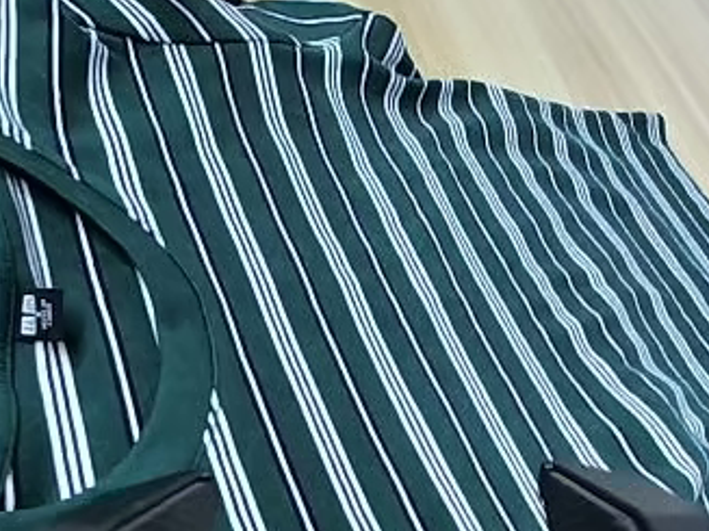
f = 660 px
**Compute the depth of the point at <599, 308> in camera coordinates.
A: 290 mm B: 188 mm**
A

**Tell me how far it is between the striped T-shirt at pixel <358, 237> and the point at <57, 46>.
A: 124 mm B: 420 mm C: 228 mm**
A

**Give me the range from the camera to the striped T-shirt at pixel <358, 237>.
A: 267 mm B: 96 mm C: 160 mm**
A

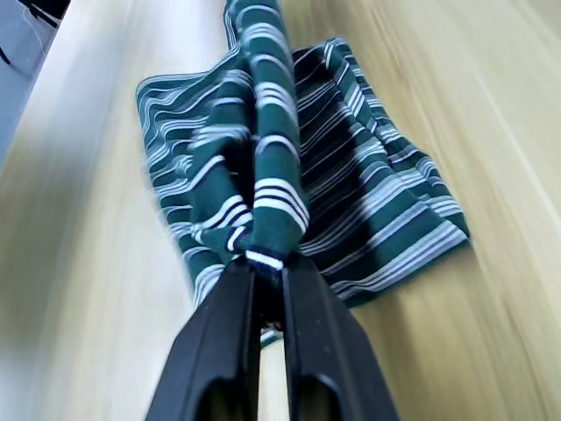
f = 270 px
**Compute the depth of the T-shirt at pixel <263, 201> in camera coordinates.
A: 87 mm B: 184 mm C: 19 mm D: 41 mm**
A

**Tell me how far it is between the T-shirt at pixel <263, 201> and the point at <202, 116>.
A: 151 mm B: 42 mm C: 79 mm D: 289 mm**
A

**Give me the range from the camera to the point at <226, 319>.
A: 63 mm B: 129 mm**
A

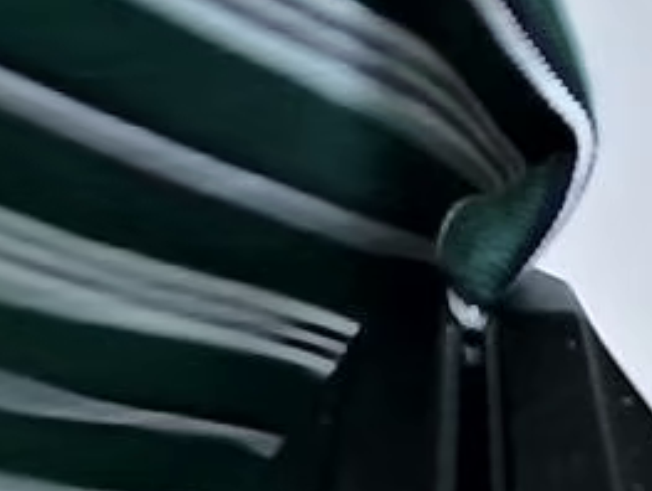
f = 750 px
**Compute the depth of the point at <544, 174> in camera coordinates.
A: 41 mm B: 76 mm**
B

**Tell me how far it is between the point at <544, 174> and the point at <628, 407>.
A: 25 mm B: 15 mm C: 10 mm**
A

**Give me the range from the camera to the point at <628, 407>.
A: 66 mm B: 104 mm**
A

